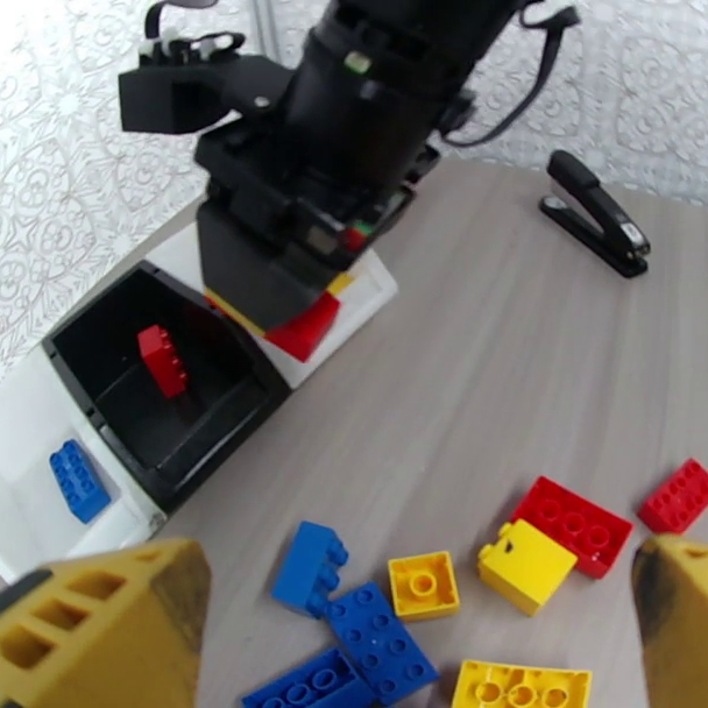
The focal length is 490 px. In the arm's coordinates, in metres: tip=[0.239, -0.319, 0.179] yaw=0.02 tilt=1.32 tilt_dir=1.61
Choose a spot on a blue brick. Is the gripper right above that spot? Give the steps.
Blue brick: at (389, 659)
Going straight down, the gripper lands at: (442, 675)
Gap right in the picture ~ -0.025 m
Gap up in the picture ~ 0.007 m
Picture right, in the arm's axes = (cos(yaw), sin(yaw)) = (cos(0.02), sin(0.02)) = (1.000, 0.020)
Picture up, in the arm's axes = (-sin(yaw), cos(yaw)) = (-0.020, 1.000)
Move = gap right * picture right + gap up * picture up = -0.025 * (1.000, 0.020) + 0.007 * (-0.020, 1.000) = (-0.025, 0.007) m
Target = tip + move = (0.239, -0.319) + (-0.025, 0.007) = (0.214, -0.312) m
Distance to move = sqrt((-0.025)**2 + 0.007**2) = 0.026 m
Lined up (within 0.02 m)? 0.026 >= 0.02, so no
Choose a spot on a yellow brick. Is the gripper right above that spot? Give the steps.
Yellow brick: at (525, 566)
Going straight down, the gripper lands at: (442, 675)
Gap right in the picture ~ 0.043 m
Gap up in the picture ~ 0.050 m
Picture right, in the arm's axes = (cos(yaw), sin(yaw)) = (cos(0.02), sin(0.02)) = (1.000, 0.020)
Picture up, in the arm's axes = (-sin(yaw), cos(yaw)) = (-0.020, 1.000)
Move = gap right * picture right + gap up * picture up = 0.043 * (1.000, 0.020) + 0.050 * (-0.020, 1.000) = (0.042, 0.051) m
Target = tip + move = (0.239, -0.319) + (0.042, 0.051) = (0.281, -0.268) m
Distance to move = sqrt(0.042**2 + 0.051**2) = 0.066 m
Lined up (within 0.02 m)? 0.066 >= 0.02, so no
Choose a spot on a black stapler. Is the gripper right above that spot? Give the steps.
Black stapler: at (580, 205)
Going straight down, the gripper lands at: (442, 675)
Gap right in the picture ~ 0.158 m
Gap up in the picture ~ 0.385 m
Picture right, in the arm's axes = (cos(yaw), sin(yaw)) = (cos(0.02), sin(0.02)) = (1.000, 0.020)
Picture up, in the arm's axes = (-sin(yaw), cos(yaw)) = (-0.020, 1.000)
Move = gap right * picture right + gap up * picture up = 0.158 * (1.000, 0.020) + 0.385 * (-0.020, 1.000) = (0.150, 0.388) m
Target = tip + move = (0.239, -0.319) + (0.150, 0.388) = (0.389, 0.069) m
Distance to move = sqrt(0.150**2 + 0.388**2) = 0.416 m
Lined up (within 0.02 m)? 0.416 >= 0.02, so no
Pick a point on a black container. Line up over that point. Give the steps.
Black container: at (94, 360)
Going straight down, the gripper lands at: (442, 675)
Gap right in the picture ~ -0.278 m
Gap up in the picture ~ 0.208 m
Picture right, in the arm's axes = (cos(yaw), sin(yaw)) = (cos(0.02), sin(0.02)) = (1.000, 0.020)
Picture up, in the arm's axes = (-sin(yaw), cos(yaw)) = (-0.020, 1.000)
Move = gap right * picture right + gap up * picture up = -0.278 * (1.000, 0.020) + 0.208 * (-0.020, 1.000) = (-0.282, 0.202) m
Target = tip + move = (0.239, -0.319) + (-0.282, 0.202) = (-0.043, -0.117) m
Distance to move = sqrt((-0.282)**2 + 0.202**2) = 0.347 m
Lined up already (within 0.02 m)? 0.347 >= 0.02, so no
